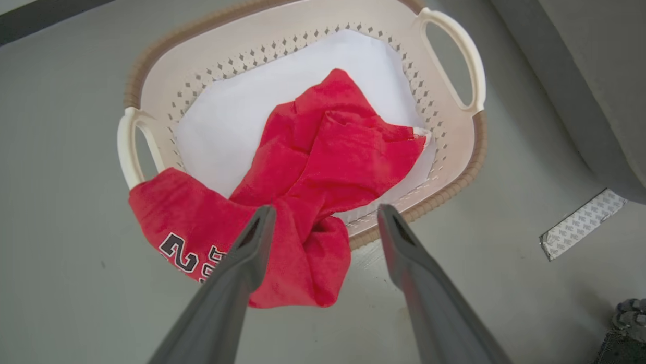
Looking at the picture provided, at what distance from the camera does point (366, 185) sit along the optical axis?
0.252 m

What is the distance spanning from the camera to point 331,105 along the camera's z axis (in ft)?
0.832

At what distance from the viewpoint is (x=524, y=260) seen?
1.213 feet

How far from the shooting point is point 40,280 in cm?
31.1

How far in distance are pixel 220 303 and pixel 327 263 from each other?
130 millimetres

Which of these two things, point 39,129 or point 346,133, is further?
point 39,129

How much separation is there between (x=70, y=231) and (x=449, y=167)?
481 mm

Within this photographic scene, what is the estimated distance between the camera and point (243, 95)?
1.019ft

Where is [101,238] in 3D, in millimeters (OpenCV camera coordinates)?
(-298, 76, 329)

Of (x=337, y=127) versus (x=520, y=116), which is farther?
(x=520, y=116)

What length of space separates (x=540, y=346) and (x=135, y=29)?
0.778 m

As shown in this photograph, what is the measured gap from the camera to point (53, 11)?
35.8 cm

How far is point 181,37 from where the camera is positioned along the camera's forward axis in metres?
0.231

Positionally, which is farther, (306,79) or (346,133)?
(306,79)

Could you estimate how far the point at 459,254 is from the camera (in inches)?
14.35

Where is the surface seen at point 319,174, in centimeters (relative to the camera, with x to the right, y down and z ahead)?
(-0.3, -0.8, 25.0)

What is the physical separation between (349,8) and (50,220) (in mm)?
471
